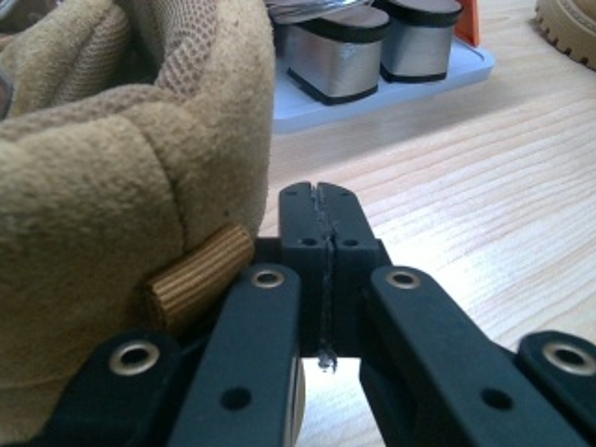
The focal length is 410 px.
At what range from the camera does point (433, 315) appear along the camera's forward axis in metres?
0.067

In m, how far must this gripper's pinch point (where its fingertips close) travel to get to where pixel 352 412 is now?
0.096

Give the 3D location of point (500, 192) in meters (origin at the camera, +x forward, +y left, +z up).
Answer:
(0.257, -0.127, 0.019)

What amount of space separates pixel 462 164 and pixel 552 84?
17.2 centimetres

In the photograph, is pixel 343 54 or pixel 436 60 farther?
pixel 436 60

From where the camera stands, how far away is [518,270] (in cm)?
21.8

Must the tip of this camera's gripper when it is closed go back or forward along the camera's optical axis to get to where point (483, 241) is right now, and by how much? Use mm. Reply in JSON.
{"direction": "forward", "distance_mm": 121}

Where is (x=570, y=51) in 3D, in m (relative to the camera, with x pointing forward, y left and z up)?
(0.410, -0.273, 0.173)

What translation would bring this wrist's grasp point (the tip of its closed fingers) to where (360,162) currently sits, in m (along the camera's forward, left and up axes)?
(0.151, -0.038, 0.034)

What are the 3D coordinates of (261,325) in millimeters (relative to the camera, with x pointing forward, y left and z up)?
(65, 6, -16)

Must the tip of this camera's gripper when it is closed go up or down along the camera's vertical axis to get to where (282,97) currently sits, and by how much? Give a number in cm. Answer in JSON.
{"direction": "up", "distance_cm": 8.2}

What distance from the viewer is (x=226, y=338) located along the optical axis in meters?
0.062

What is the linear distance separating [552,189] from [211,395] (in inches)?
11.12

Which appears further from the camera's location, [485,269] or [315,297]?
[485,269]

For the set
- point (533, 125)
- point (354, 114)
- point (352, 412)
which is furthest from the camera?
point (533, 125)

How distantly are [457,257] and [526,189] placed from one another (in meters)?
0.087

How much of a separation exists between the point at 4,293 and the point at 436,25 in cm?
29.8

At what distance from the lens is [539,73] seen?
375 mm

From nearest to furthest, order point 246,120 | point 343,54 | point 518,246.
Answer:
point 246,120, point 518,246, point 343,54

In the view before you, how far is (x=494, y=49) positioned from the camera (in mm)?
397

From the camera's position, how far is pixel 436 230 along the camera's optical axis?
22.9cm

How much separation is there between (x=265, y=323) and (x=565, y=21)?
483 millimetres

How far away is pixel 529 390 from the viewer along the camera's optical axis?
5.2 cm

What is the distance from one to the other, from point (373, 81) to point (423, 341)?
9.99 inches

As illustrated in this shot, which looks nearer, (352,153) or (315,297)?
(315,297)

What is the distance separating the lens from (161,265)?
0.233 feet

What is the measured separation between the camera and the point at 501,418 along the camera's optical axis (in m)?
0.048
